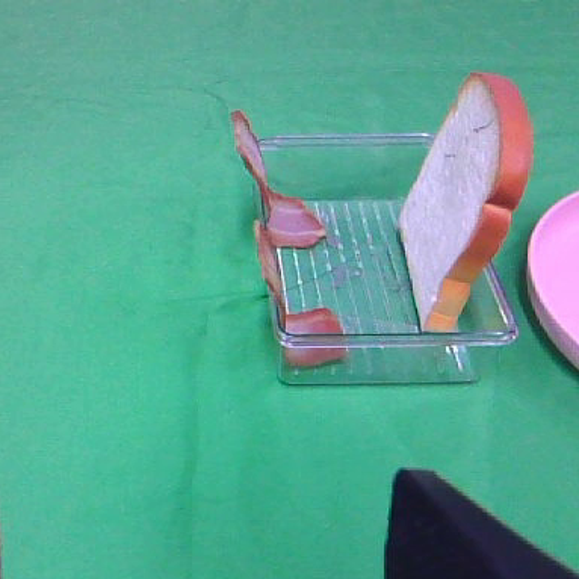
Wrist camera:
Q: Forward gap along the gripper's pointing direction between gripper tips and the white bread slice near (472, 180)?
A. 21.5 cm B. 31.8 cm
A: B. 31.8 cm
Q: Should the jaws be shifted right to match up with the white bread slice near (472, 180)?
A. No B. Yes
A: B. Yes
